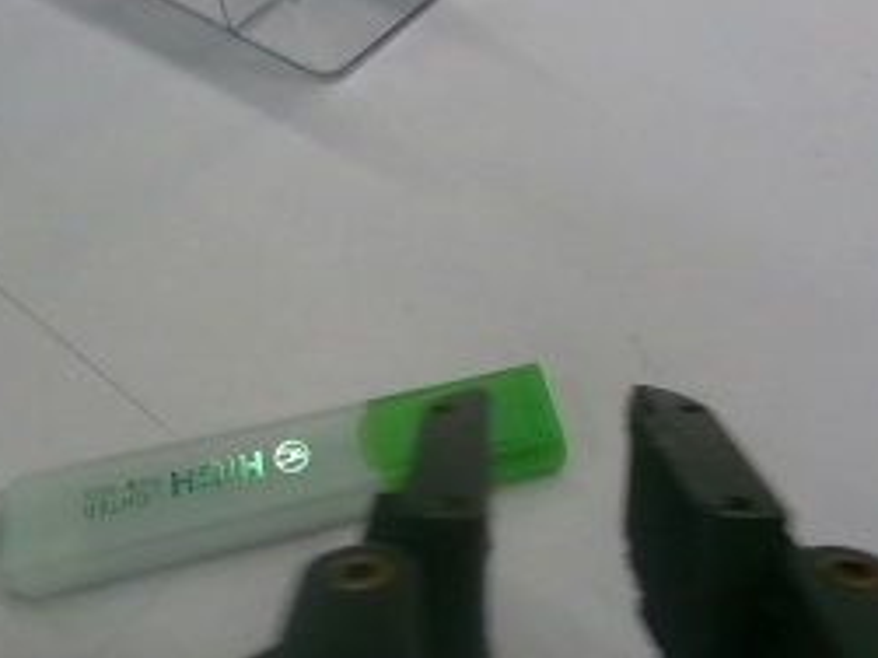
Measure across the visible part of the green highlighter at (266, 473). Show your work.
Physical span ≈ 2.3 cm
Endpoints: (256, 429), (281, 538)
Apparent span = √((281 - 256)² + (538 - 429)²) = 112 px
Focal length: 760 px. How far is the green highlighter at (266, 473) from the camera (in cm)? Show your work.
Depth = focal length × physical span / apparent span = 760 × 2.3 / 112 = 15.6 cm
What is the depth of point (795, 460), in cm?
17.2
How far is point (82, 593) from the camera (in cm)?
16.0
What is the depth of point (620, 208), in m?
0.21
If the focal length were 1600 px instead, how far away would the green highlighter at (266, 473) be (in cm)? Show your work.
Depth = focal length × physical span / apparent span = 1600 × 2.3 / 112 = 32.9 cm
